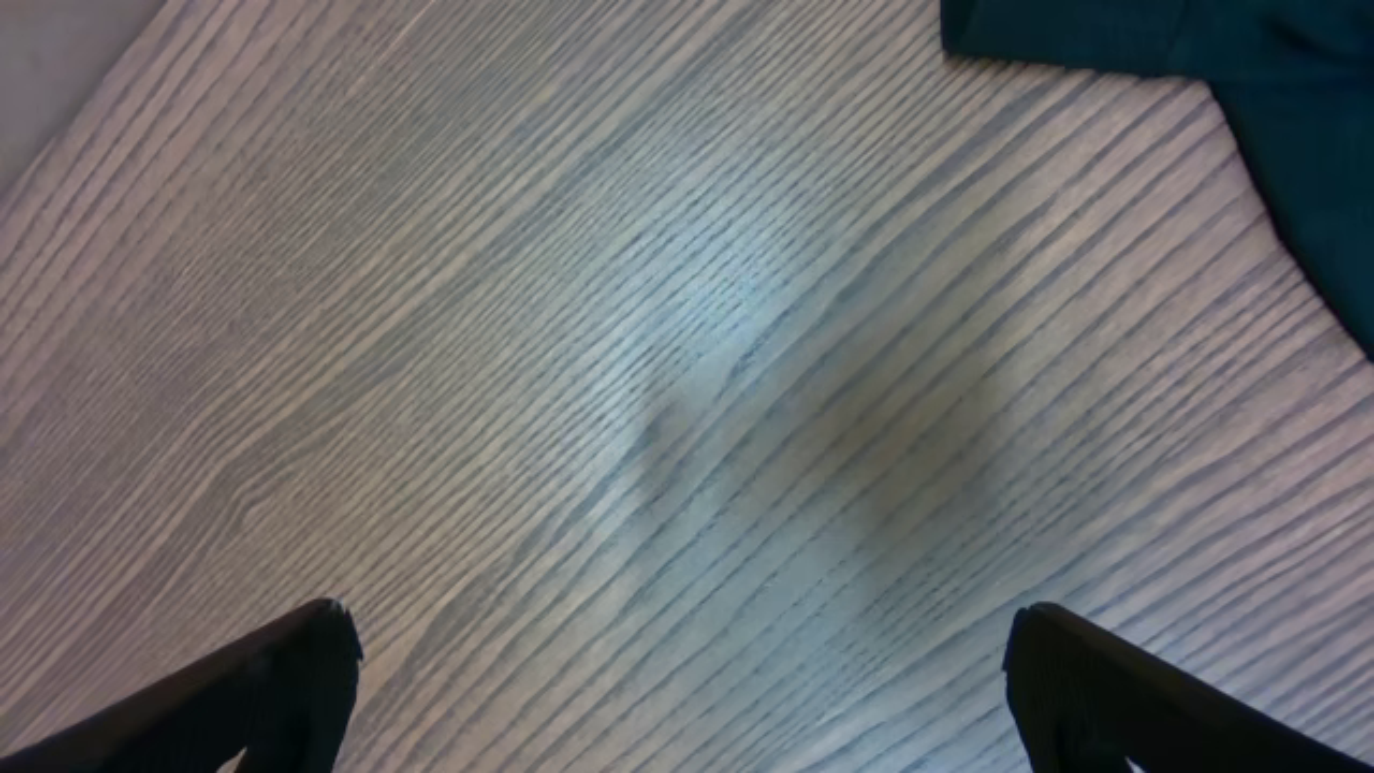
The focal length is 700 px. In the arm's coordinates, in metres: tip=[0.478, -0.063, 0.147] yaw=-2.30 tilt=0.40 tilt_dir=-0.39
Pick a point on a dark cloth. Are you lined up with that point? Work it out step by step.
Dark cloth: pixel (1280, 52)
Where the gripper would land: (744, 459)
Error right in the image ≈ 0.161 m
Error up in the image ≈ 0.129 m
Image right, in the arm's axes = (cos(yaw), sin(yaw)) = (cos(-2.30), sin(-2.30)) = (-0.666, -0.746)
Image up, in the arm's axes = (-sin(yaw), cos(yaw)) = (0.746, -0.666)
Move = error right × image right + error up × image up = 0.161 × (-0.666, -0.746) + 0.129 × (0.746, -0.666) = (-0.011, -0.206) m
New position = tip + move = (0.478, -0.063) + (-0.011, -0.206) = (0.467, -0.269) m
Length of the move = √((-0.011)² + (-0.206)²) = 0.206 m
Lined up (within 0.02 m)? 0.206 ≥ 0.02, so no
